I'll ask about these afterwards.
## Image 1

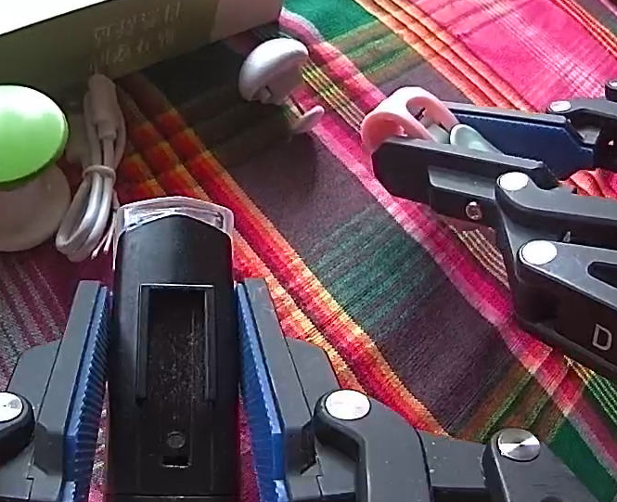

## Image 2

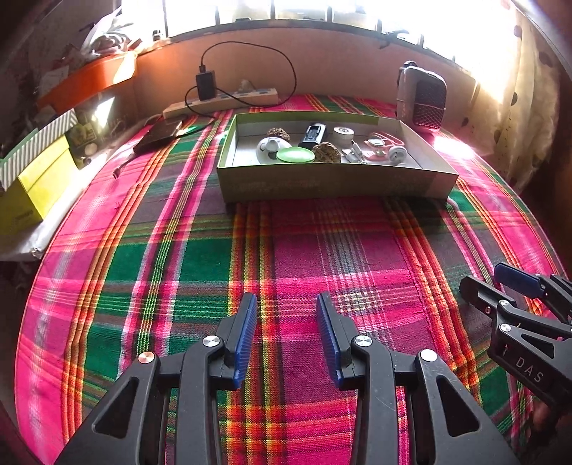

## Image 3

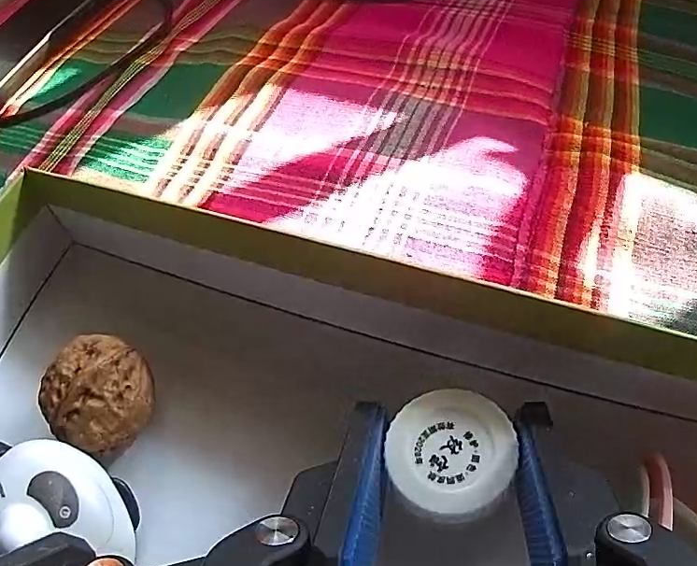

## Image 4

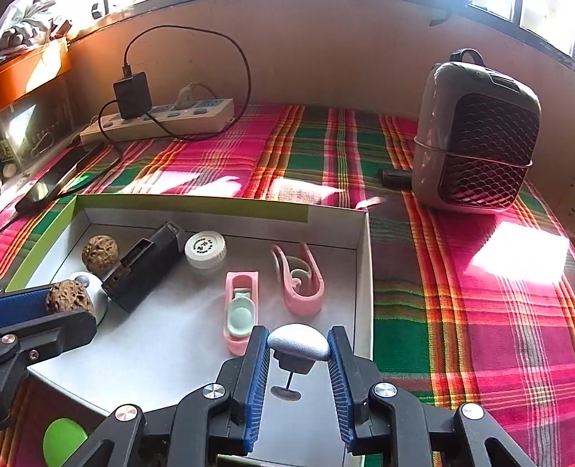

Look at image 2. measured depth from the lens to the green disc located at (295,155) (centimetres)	17.9
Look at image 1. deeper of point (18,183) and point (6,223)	point (6,223)
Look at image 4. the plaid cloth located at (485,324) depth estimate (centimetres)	15.4
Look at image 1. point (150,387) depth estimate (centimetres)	10.2
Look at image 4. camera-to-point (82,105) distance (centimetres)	46.4
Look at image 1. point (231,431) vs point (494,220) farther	point (494,220)
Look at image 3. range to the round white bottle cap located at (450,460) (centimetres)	10.7
